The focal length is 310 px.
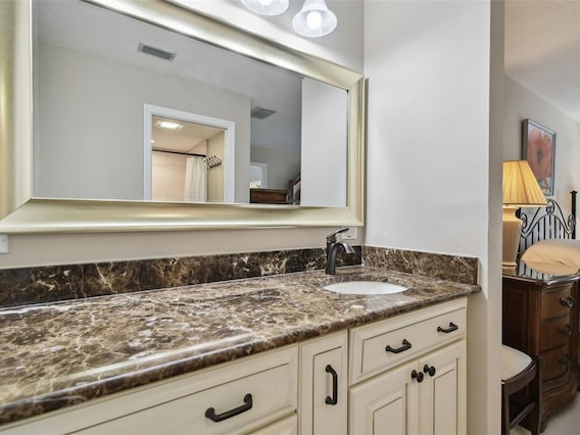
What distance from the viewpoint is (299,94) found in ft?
5.27

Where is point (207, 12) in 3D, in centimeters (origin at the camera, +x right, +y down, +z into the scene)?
(-34, -84, 129)

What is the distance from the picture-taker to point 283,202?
154 centimetres

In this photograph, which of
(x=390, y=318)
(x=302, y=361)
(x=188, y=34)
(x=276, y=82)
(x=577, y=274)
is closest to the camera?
(x=302, y=361)

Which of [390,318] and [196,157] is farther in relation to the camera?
[196,157]

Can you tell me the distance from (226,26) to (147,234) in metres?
0.93

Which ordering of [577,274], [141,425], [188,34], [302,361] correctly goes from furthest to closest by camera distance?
[577,274] → [188,34] → [302,361] → [141,425]

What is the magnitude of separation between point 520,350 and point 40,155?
237 cm

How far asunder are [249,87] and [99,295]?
1062 mm

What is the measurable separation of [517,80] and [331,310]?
10.4 ft

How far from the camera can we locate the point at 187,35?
1.26 metres

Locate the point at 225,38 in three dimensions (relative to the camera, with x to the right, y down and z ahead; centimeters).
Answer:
(-28, -77, 134)

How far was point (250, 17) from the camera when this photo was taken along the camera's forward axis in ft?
4.61

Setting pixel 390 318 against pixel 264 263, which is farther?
pixel 264 263

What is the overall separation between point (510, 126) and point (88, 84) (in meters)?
3.18

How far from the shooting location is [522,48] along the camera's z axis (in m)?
2.37

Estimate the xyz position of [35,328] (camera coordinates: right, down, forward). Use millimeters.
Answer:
(-633, 275, 790)

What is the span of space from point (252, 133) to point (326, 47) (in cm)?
66

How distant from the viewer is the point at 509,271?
192 cm

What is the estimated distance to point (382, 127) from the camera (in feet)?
5.58

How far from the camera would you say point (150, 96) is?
3.99 feet

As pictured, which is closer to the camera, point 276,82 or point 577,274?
point 276,82

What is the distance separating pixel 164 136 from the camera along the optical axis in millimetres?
1249
